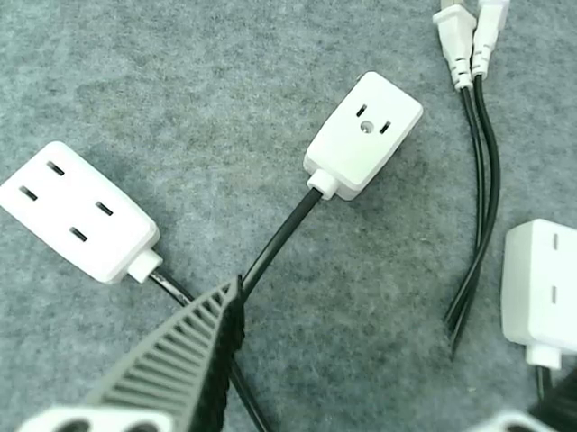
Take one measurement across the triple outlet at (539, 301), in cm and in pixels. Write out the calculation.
Physical span ≈ 5.4 cm
Opposite edges: (539, 220), (539, 364)
Apparent span = 364 − 220 = 144 px
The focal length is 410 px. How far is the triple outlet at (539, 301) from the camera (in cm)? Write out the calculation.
Depth = focal length × physical span ÷ apparent span = 410 × 5.4 ÷ 144 = 15.4 cm
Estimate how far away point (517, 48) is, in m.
0.19
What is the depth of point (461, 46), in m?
0.18
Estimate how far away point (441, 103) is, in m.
0.18
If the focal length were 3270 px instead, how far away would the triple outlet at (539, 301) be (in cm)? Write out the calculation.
Depth = focal length × physical span ÷ apparent span = 3270 × 5.4 ÷ 144 = 122.6 cm
